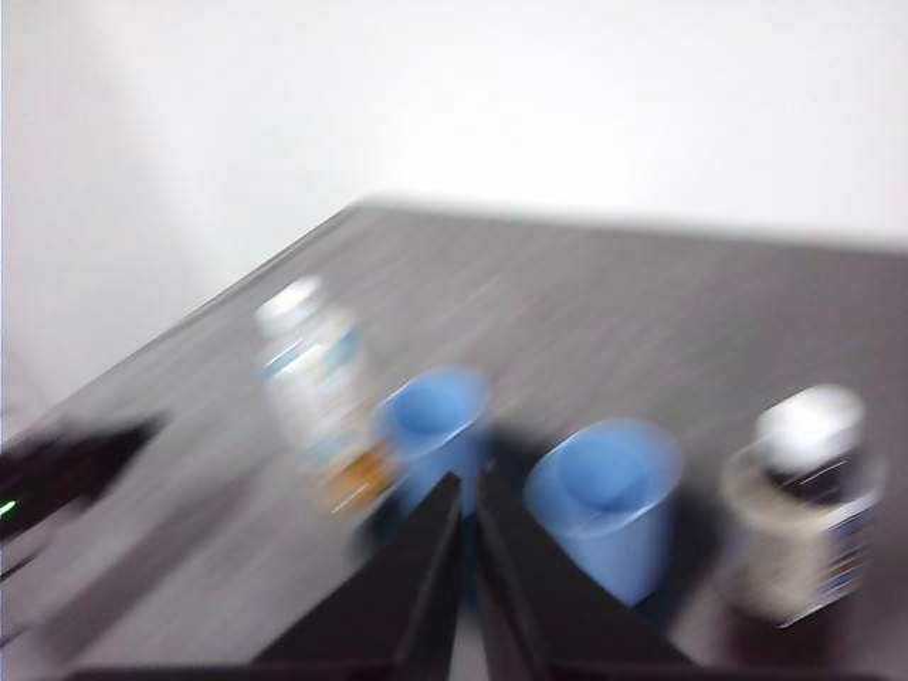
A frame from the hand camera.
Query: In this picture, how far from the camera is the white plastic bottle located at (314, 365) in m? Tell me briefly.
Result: Its depth is about 0.505m.
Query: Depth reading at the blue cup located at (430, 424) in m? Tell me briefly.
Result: Roughly 0.546m from the viewpoint.
